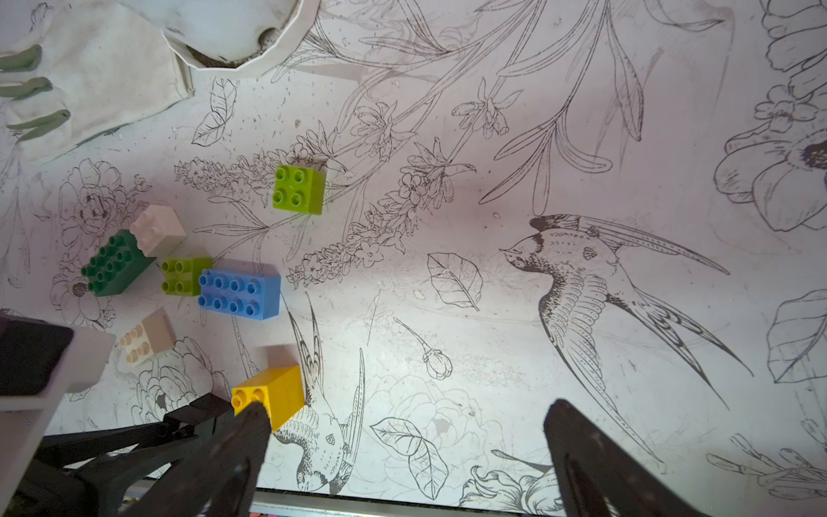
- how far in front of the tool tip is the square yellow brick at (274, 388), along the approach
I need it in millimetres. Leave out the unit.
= 87
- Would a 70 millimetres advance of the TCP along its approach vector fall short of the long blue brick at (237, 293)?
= Yes
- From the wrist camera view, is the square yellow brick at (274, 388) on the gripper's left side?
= Yes
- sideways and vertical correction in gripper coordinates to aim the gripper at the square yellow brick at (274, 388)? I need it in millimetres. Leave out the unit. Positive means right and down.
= (-99, 91)
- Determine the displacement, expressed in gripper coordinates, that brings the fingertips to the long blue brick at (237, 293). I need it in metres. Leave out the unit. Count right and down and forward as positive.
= (-0.138, 0.044, 0.133)
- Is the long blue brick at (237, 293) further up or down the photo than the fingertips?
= Up
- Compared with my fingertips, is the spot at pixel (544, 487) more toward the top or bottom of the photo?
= Bottom
